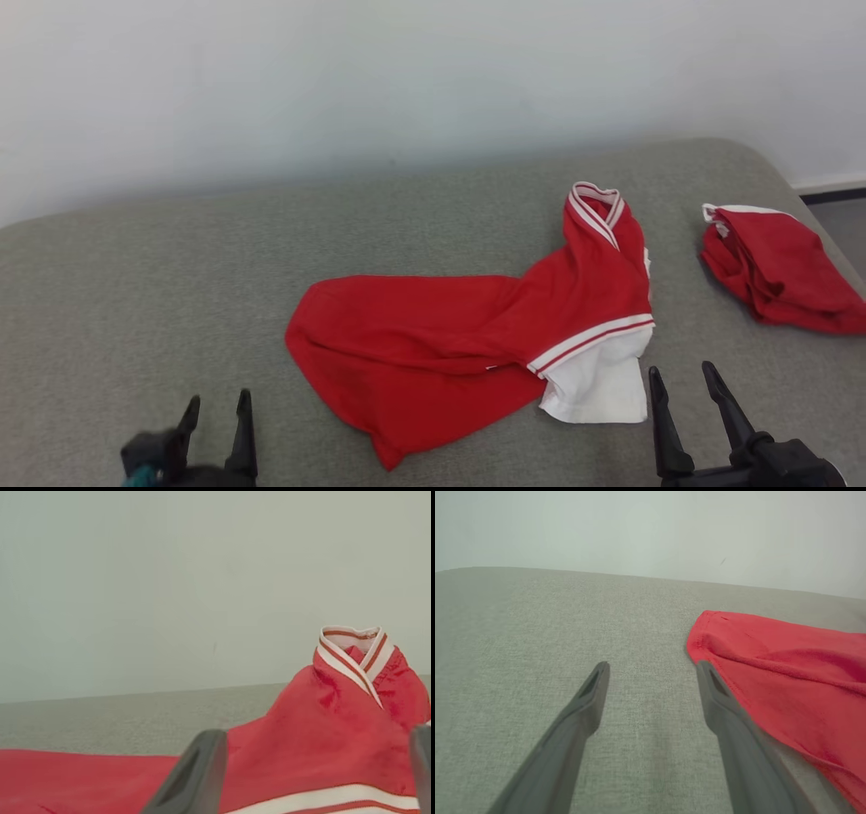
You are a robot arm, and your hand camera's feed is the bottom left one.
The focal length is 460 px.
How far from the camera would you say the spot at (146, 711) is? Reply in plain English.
In this image, the depth of the spot at (146, 711) is roughly 461 millimeters.
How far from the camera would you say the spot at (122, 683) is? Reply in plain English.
In this image, the depth of the spot at (122, 683) is roughly 724 millimeters.
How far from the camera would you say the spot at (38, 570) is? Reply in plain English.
In this image, the depth of the spot at (38, 570) is roughly 700 millimeters.
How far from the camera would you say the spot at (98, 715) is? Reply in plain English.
In this image, the depth of the spot at (98, 715) is roughly 468 millimeters.
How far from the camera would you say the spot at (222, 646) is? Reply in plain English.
In this image, the depth of the spot at (222, 646) is roughly 677 millimeters.
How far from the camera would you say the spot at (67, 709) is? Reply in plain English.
In this image, the depth of the spot at (67, 709) is roughly 495 millimeters.
